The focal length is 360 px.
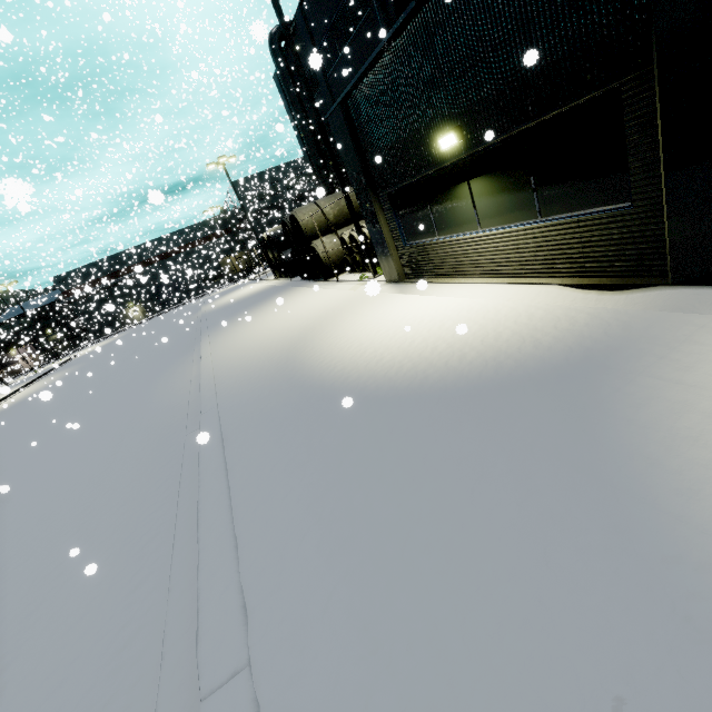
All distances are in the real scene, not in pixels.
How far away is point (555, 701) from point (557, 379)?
2.64 m

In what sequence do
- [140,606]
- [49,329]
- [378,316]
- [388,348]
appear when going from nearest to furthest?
[140,606] → [388,348] → [378,316] → [49,329]

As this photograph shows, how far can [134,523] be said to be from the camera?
4.67m

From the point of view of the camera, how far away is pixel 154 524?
4.46 metres

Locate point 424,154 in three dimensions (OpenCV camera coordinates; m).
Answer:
(1.50, -4.43, 7.81)

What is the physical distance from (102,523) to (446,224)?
28.3 ft

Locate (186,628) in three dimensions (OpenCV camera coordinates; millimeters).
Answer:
(-1352, 2168, 2838)

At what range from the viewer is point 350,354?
21.4ft

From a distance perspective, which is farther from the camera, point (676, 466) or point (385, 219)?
point (385, 219)

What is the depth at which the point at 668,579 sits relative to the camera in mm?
1803

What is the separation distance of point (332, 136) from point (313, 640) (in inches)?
1216

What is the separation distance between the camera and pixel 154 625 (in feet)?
10.1

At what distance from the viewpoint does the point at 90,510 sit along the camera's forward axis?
5484 millimetres

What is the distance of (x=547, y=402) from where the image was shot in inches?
132

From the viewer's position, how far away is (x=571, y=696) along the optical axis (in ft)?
5.11

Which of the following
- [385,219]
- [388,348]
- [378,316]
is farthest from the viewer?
[385,219]

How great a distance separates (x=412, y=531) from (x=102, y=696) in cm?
264

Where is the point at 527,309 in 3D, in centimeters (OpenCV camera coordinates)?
(259, -69, 536)

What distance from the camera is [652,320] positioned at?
3.87m

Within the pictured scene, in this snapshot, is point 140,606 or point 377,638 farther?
point 140,606

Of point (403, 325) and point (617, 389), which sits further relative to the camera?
point (403, 325)

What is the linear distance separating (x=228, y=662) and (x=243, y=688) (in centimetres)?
23

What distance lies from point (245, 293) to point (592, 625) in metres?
29.2
